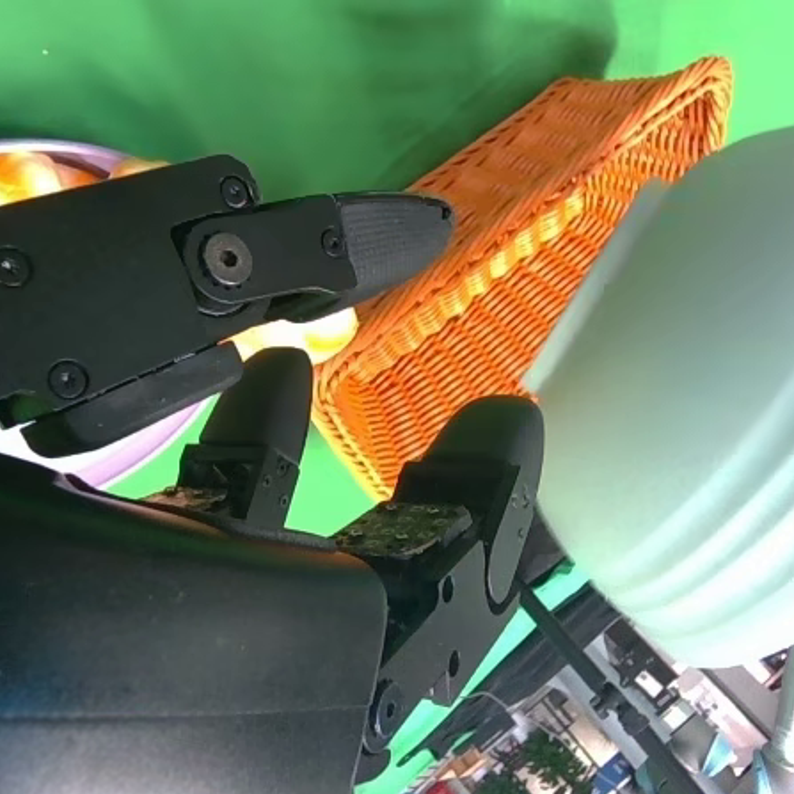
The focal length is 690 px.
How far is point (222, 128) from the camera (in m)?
0.305
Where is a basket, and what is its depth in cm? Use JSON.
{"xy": [517, 267], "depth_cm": 49.3}
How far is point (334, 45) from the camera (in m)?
0.311
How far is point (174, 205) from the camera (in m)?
0.079
